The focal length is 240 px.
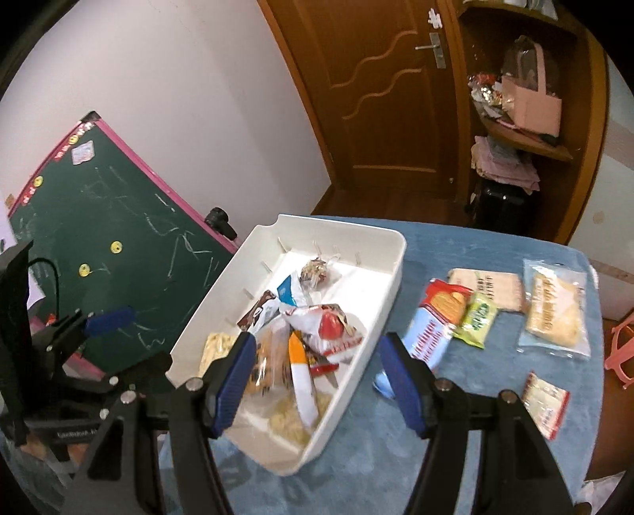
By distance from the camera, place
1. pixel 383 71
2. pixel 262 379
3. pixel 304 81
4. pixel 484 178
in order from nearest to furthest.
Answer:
pixel 262 379
pixel 484 178
pixel 383 71
pixel 304 81

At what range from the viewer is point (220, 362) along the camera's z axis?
0.293 ft

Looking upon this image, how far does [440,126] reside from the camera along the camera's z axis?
0.967m

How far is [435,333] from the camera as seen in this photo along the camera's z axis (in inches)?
9.78

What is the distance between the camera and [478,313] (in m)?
0.261

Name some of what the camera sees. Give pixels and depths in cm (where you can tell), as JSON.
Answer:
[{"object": "beige pack", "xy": [491, 287], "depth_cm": 27.9}, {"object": "blue-and-red packet", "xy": [430, 336], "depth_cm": 24.9}, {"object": "yellow cracker pack", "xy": [554, 313]}, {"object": "small red-edged packet", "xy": [545, 404]}, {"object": "green packet", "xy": [477, 319], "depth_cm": 25.9}]

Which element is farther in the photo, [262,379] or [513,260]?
[513,260]

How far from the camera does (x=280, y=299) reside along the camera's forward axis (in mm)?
379

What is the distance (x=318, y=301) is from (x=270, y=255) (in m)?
0.130

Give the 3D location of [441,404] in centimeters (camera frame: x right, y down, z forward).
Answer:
(4.2, 4.5, 6.6)

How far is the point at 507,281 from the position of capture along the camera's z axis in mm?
273

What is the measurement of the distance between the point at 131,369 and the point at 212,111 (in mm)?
981

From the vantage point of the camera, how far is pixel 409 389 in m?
0.079

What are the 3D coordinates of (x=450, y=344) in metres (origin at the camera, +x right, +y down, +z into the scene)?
(0.173, 0.093, 0.271)

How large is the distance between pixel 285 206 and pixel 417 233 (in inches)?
38.50

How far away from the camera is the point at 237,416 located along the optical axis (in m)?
0.287

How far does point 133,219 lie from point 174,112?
1.517ft
